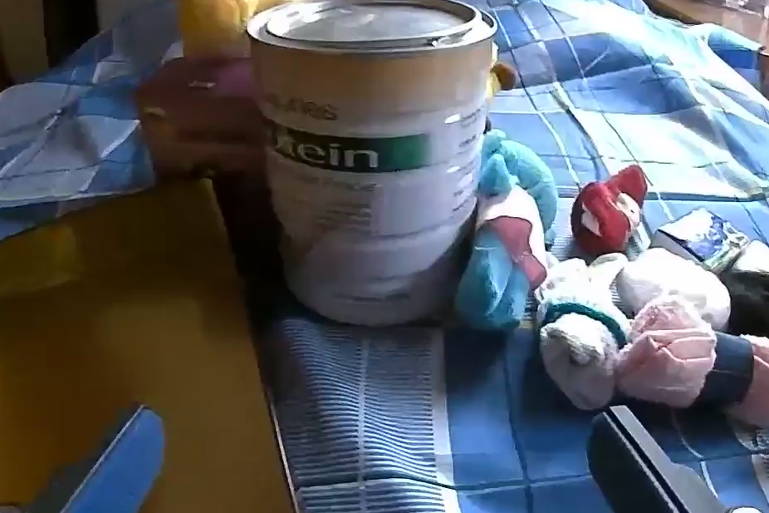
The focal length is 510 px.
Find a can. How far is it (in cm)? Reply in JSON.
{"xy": [371, 87], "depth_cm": 21.0}
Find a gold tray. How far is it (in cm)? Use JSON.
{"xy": [21, 346], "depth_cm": 29.3}
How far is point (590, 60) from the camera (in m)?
0.579
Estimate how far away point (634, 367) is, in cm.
22.5
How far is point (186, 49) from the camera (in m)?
0.317
